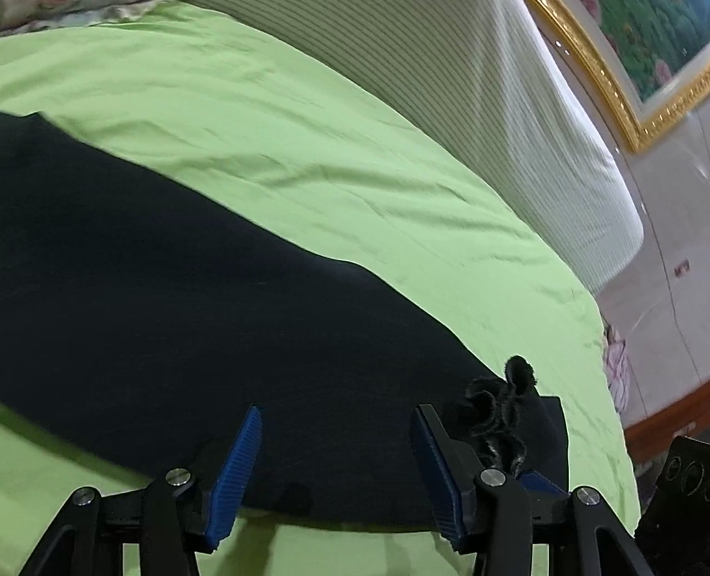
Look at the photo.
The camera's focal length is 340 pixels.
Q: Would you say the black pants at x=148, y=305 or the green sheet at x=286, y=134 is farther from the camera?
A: The green sheet, it's more distant.
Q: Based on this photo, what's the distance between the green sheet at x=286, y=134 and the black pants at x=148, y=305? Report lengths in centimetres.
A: Straight line: 21.8 centimetres.
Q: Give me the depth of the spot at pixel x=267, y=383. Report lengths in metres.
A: Approximately 0.163 metres.
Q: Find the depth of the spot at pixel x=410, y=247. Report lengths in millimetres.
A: Looks like 337 millimetres.
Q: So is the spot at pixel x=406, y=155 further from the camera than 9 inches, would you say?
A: Yes
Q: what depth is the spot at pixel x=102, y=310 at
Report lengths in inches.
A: It's 4.9 inches away.
